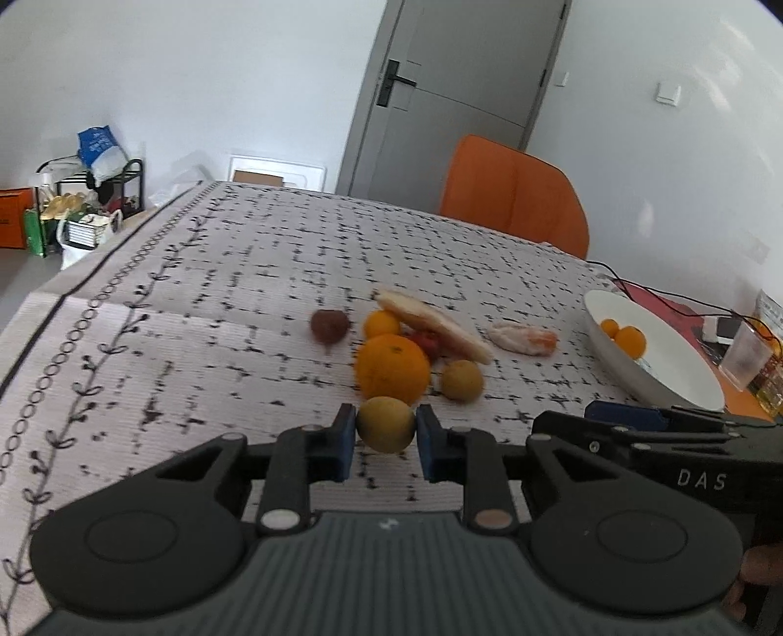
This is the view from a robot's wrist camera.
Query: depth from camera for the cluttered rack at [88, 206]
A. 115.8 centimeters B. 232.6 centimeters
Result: A
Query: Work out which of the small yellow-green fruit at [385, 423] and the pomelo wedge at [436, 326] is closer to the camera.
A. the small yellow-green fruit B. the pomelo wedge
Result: A
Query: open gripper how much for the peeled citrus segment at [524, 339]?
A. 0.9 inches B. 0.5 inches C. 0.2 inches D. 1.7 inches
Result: A
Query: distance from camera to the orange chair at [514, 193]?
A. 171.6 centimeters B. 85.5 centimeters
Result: B
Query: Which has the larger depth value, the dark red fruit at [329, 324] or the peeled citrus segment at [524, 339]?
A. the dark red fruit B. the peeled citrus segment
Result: B
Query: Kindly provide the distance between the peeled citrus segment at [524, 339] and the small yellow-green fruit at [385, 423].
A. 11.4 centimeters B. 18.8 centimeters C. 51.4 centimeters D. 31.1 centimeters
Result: B
